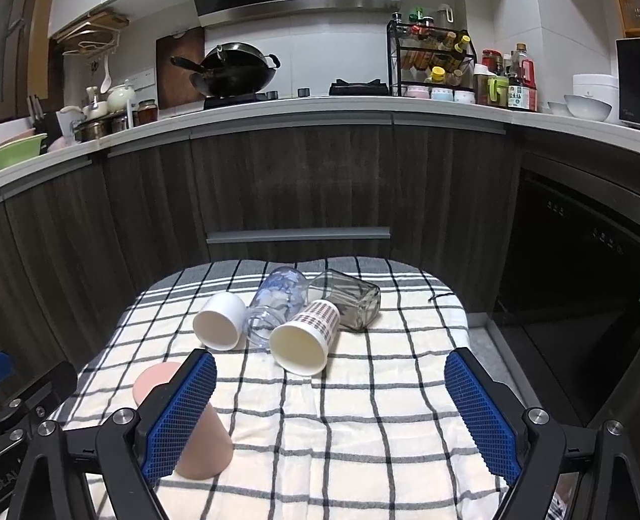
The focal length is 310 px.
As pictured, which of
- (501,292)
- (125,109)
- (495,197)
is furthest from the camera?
(125,109)

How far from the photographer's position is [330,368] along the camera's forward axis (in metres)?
0.374

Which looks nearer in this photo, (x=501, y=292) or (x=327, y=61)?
(x=501, y=292)

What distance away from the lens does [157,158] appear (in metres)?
0.854

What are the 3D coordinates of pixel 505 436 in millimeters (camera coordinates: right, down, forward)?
(48, 46, 60)

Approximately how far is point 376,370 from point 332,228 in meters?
0.625

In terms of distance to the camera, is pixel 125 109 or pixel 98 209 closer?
pixel 98 209

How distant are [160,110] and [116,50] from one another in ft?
1.577

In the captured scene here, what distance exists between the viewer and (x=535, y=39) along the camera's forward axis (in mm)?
631

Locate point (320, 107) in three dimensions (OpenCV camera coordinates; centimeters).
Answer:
(0.0, -40.9, 75.6)

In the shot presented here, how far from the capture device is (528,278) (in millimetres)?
772

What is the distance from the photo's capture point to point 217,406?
318 millimetres

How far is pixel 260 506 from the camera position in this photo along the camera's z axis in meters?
0.208

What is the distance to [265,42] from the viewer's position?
114.7 cm

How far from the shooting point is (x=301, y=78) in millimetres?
1230

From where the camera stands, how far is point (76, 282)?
766 millimetres

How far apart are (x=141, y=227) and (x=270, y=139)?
1.846 ft

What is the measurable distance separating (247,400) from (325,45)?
1.400 metres

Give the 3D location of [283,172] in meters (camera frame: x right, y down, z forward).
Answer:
(-0.106, -0.253, 0.871)

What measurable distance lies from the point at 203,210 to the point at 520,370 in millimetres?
1140

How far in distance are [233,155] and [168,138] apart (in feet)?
0.751

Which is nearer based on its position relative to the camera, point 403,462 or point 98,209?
point 403,462

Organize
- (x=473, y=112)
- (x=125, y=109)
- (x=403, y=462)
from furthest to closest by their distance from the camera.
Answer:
(x=125, y=109), (x=473, y=112), (x=403, y=462)
